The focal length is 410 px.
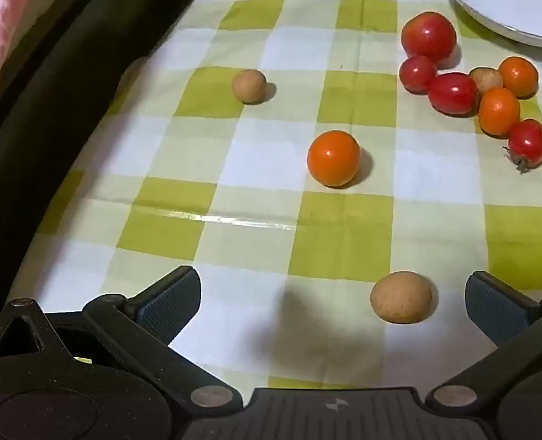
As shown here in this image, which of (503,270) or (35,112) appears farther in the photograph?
(35,112)

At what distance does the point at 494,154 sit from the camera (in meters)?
0.242

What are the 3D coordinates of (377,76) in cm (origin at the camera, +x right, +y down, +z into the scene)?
(8.0, -10.9, 29.4)

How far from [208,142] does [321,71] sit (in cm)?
10.5

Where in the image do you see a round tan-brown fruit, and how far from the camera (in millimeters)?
(401, 296), 190 millimeters

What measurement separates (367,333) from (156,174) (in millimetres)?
174

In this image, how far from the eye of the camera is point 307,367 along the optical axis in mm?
199

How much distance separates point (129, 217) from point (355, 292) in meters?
0.151

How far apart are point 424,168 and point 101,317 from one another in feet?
0.704

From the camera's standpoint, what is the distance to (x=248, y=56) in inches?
12.94

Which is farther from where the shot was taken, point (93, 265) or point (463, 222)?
point (93, 265)

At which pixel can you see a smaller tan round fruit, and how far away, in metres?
(248,85), 0.285 metres

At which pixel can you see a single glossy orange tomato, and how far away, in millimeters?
(333, 158), 231 millimeters

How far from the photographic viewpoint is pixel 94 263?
0.818 ft

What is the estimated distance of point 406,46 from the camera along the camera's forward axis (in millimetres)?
281

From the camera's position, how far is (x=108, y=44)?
36.8 centimetres

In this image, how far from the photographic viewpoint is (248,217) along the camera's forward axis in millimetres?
250

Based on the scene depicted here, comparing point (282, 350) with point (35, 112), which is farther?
point (35, 112)

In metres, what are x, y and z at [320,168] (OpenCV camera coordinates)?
(0.028, -0.030, 0.235)

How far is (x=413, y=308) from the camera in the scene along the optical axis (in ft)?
0.624
